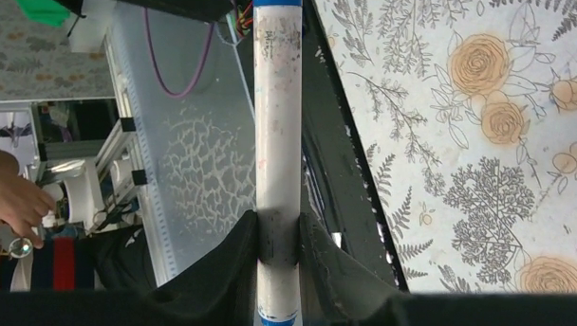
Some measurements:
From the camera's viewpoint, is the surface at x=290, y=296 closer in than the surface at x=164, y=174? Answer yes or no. yes
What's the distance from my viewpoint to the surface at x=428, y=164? 306 millimeters
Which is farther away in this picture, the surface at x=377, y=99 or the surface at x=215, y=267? the surface at x=377, y=99
